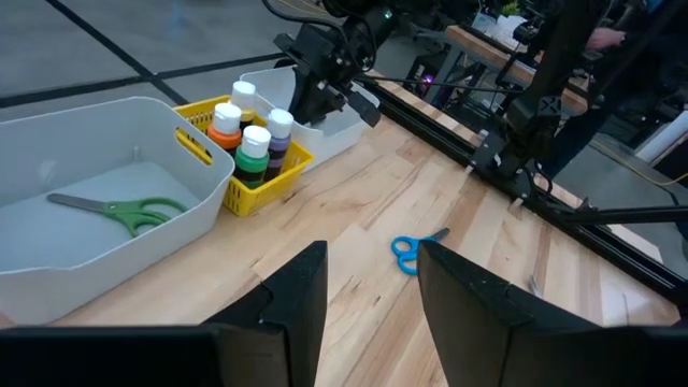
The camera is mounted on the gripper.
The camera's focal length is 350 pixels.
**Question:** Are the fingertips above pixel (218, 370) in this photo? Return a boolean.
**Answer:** true

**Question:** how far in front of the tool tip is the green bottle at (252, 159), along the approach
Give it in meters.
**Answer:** 0.246 meters

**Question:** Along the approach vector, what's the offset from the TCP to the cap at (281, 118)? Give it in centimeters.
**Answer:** 28.9 centimeters

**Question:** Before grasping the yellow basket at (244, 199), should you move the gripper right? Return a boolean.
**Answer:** false

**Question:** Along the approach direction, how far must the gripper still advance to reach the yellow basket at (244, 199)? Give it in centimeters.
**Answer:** 24.3 centimeters

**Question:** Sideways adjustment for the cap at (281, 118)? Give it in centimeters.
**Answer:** left 8.2 centimeters

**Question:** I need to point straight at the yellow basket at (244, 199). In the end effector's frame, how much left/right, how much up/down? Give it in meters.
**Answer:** left 0.117 meters; down 0.071 meters

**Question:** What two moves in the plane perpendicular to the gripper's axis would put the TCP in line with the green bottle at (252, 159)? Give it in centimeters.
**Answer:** left 10.6 centimeters; down 2.9 centimeters

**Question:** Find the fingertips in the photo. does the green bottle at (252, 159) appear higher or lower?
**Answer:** higher

